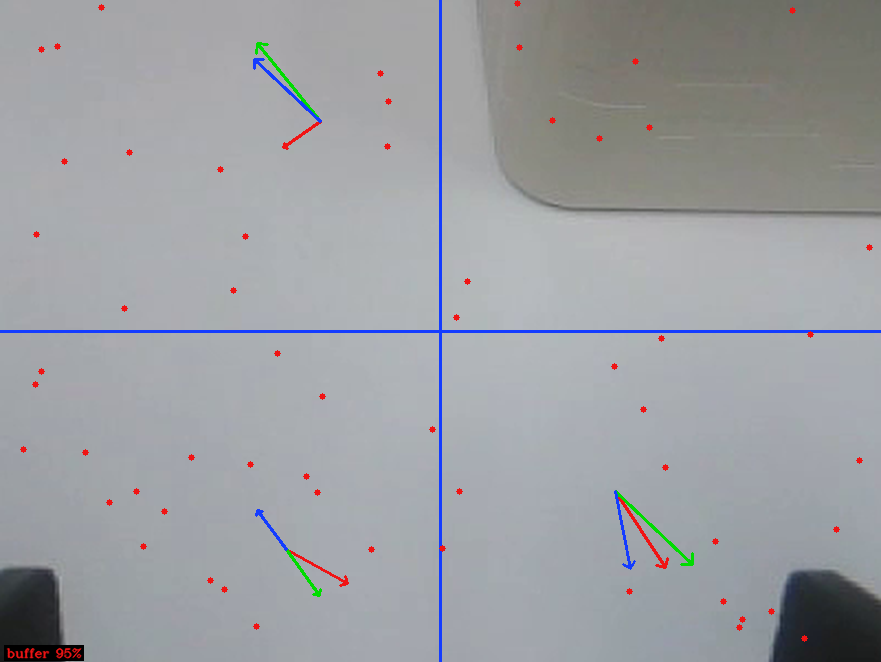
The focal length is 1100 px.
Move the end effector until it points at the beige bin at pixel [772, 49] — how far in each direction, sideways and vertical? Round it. Jog 13 centimeters to the right and 4 centimeters up.
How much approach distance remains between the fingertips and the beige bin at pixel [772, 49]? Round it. 28 centimeters ahead.
